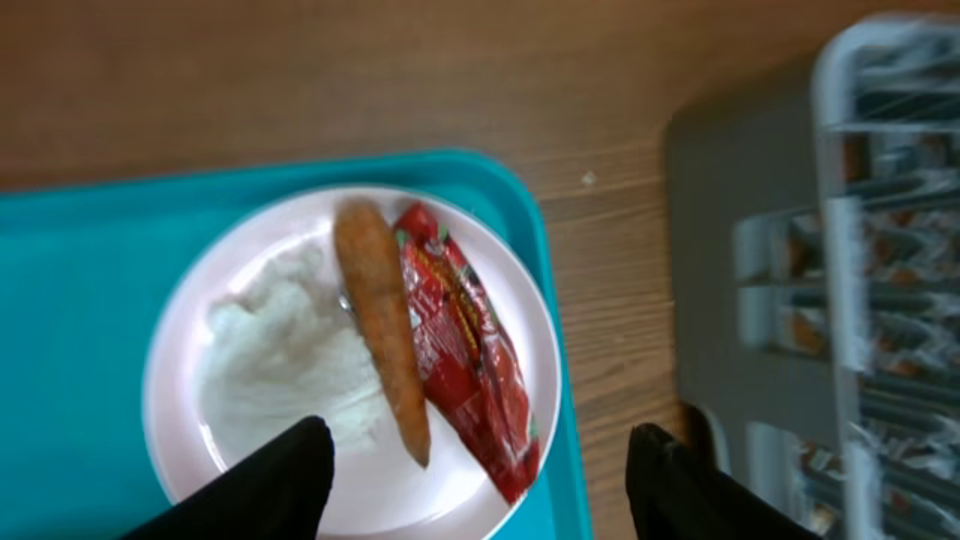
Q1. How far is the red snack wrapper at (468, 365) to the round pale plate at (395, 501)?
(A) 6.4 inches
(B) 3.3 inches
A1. (B) 3.3 inches

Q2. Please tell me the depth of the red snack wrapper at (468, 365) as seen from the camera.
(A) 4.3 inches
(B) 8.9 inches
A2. (B) 8.9 inches

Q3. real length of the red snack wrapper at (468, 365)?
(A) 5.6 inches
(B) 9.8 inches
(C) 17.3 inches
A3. (A) 5.6 inches

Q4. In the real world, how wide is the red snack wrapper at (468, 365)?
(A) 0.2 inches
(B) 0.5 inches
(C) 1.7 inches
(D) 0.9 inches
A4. (C) 1.7 inches

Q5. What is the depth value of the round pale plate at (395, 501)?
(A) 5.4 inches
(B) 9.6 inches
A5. (B) 9.6 inches

